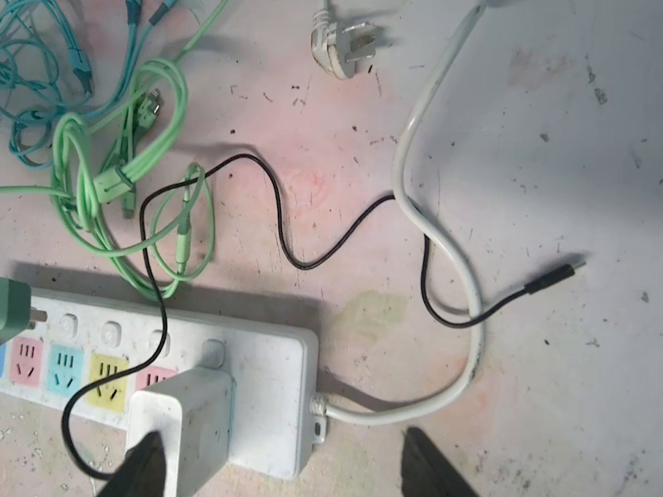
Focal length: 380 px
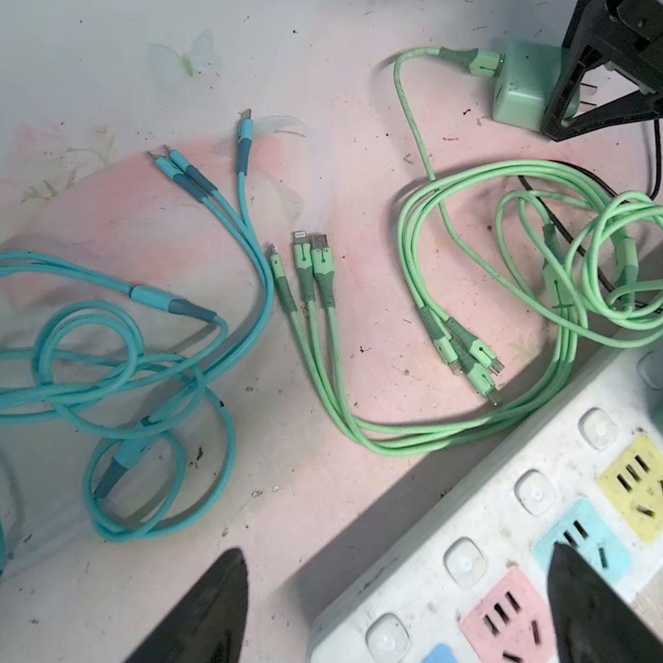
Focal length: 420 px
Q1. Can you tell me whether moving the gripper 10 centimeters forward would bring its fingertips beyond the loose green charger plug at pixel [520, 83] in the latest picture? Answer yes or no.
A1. No.

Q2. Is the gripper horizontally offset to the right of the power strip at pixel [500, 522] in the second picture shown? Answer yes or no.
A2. No.

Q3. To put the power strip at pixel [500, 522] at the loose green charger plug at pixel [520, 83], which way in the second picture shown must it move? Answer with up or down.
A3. Up.

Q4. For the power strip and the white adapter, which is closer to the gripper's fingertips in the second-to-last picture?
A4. The white adapter.

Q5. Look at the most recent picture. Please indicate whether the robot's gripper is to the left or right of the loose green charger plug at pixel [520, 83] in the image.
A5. Left.

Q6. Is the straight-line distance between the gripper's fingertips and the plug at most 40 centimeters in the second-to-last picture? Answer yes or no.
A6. Yes.

